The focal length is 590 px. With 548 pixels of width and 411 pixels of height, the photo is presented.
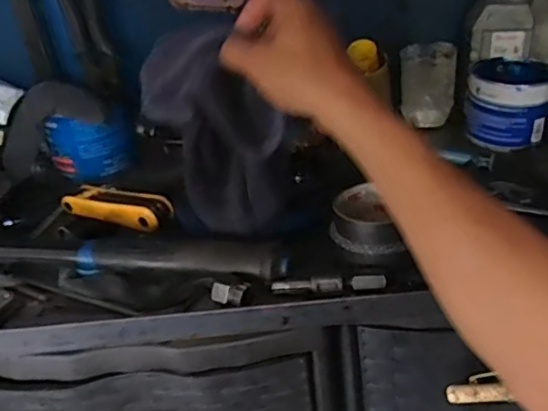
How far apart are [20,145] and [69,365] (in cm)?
31.4

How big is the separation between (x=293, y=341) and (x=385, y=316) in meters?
0.08

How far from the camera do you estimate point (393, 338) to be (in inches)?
20.67

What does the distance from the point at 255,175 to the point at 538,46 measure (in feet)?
1.62

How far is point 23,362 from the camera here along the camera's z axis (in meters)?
0.51

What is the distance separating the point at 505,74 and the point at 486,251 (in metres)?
0.45

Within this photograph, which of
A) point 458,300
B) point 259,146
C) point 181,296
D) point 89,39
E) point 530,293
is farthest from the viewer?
point 89,39

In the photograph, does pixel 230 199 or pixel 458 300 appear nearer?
pixel 458 300

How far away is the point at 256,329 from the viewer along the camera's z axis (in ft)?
1.58

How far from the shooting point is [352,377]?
1.832ft

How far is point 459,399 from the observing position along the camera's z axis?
1.686 feet

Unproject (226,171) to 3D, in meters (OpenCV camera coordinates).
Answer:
(-0.041, -0.031, 0.531)

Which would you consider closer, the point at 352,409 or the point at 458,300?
the point at 458,300

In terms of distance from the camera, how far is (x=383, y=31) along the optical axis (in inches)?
30.23

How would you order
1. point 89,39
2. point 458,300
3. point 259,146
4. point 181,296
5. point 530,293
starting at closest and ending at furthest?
1. point 530,293
2. point 458,300
3. point 259,146
4. point 181,296
5. point 89,39

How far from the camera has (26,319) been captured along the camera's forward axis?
0.52m

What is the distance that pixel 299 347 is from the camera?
0.51 m

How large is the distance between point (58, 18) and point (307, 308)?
0.54m

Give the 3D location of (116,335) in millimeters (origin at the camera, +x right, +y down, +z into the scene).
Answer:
(-125, 104, 485)

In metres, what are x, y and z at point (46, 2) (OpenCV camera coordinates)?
(-0.282, -0.254, 0.772)

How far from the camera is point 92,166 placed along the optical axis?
725 millimetres

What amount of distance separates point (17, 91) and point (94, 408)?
43.2 centimetres

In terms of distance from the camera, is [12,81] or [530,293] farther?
[12,81]
